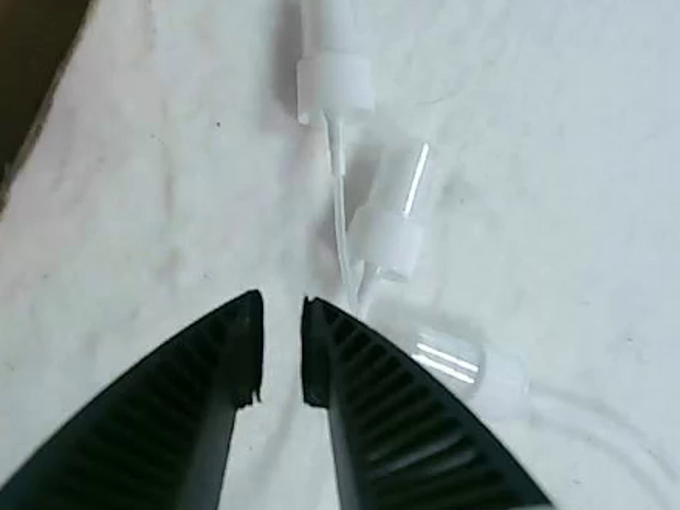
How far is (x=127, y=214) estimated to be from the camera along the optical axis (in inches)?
8.13

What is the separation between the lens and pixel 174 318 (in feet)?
0.694

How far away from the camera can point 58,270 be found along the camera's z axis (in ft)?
0.651

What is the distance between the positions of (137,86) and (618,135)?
184 mm

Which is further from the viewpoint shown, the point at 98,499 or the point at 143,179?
the point at 143,179

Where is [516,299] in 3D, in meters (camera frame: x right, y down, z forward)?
(0.064, 0.016, 0.260)

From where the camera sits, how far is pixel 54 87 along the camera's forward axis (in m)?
0.197

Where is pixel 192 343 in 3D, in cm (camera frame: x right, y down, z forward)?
(-2.5, 1.5, 12.1)

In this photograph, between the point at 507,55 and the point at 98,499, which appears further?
the point at 507,55

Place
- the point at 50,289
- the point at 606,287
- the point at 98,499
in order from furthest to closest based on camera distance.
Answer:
the point at 606,287 > the point at 50,289 > the point at 98,499

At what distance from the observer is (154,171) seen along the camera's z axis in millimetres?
210

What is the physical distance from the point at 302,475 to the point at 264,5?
151 mm

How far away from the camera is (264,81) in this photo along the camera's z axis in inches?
8.79

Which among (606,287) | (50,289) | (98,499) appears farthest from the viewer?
(606,287)

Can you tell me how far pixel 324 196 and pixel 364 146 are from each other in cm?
2.2

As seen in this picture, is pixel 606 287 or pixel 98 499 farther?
pixel 606 287

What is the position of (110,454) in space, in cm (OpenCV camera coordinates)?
(-3.1, 2.7, 9.5)

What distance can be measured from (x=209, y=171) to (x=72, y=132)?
42 mm

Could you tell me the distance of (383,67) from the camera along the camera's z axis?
239 millimetres

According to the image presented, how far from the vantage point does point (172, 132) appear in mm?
212

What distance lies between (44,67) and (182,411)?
0.131 meters

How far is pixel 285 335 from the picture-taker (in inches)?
8.88

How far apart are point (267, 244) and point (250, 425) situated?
57 mm
